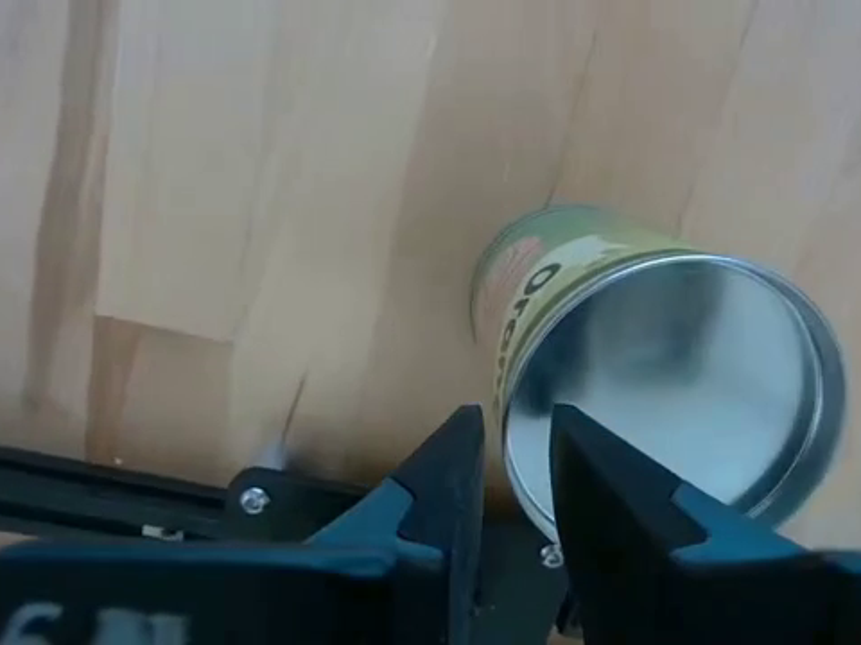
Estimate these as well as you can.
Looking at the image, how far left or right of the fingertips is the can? Right: 27 millimetres
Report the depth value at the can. 118 millimetres
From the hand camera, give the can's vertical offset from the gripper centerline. Up: 15 millimetres
